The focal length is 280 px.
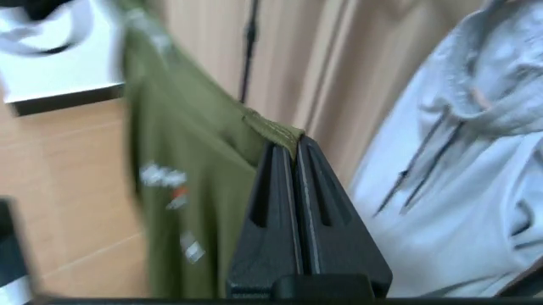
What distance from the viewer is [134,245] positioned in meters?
1.094

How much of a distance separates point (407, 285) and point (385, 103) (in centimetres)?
39.5

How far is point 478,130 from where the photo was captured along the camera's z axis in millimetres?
269

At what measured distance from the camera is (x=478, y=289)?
0.763ft

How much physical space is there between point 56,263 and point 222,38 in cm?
103.9

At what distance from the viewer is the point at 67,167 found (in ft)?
4.529

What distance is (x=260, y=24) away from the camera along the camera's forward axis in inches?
31.38

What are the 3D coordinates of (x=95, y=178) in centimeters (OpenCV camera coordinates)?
(-86.4, 12.4, 133.9)

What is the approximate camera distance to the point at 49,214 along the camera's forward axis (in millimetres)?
1173

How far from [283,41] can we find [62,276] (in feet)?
3.711

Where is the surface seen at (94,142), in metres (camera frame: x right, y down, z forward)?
(-0.987, -0.059, 1.523)

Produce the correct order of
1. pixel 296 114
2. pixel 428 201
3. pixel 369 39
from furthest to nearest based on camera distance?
pixel 296 114 > pixel 369 39 > pixel 428 201

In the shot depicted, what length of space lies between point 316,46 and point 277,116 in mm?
362

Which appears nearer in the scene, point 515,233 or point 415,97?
point 515,233

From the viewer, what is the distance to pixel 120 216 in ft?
3.899

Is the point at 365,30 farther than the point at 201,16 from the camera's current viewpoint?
No

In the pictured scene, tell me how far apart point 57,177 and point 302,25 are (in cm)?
137.0

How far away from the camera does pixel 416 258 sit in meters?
0.313

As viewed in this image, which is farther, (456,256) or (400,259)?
(400,259)

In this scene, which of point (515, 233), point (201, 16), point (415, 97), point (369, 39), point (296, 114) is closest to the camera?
point (515, 233)

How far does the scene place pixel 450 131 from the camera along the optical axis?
0.317 metres

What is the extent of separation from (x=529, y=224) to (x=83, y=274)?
1249 millimetres

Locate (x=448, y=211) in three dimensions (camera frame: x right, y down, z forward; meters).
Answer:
(0.188, 0.061, 0.287)
